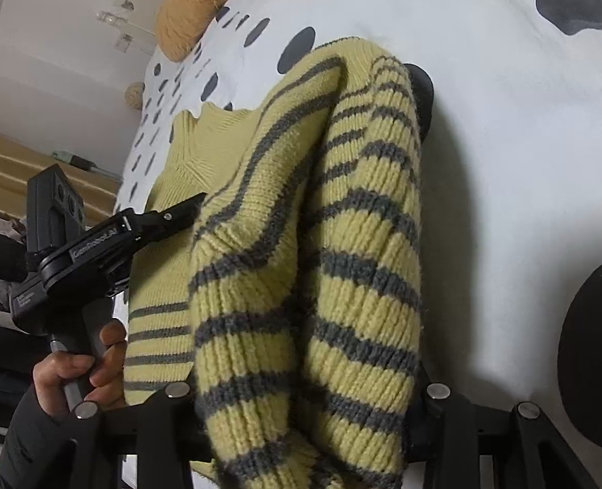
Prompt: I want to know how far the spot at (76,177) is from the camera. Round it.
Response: About 1.75 m

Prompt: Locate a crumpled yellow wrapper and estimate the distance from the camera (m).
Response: Not in the image

